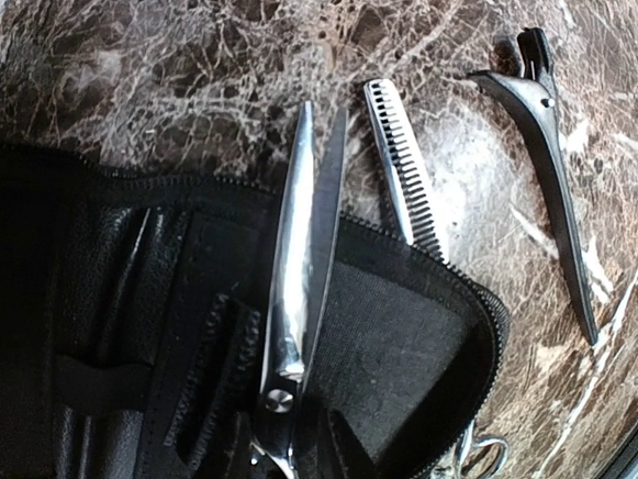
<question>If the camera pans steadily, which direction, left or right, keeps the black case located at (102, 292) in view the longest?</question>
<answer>left</answer>
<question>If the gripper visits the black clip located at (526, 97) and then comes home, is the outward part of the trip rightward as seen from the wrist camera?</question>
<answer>yes</answer>
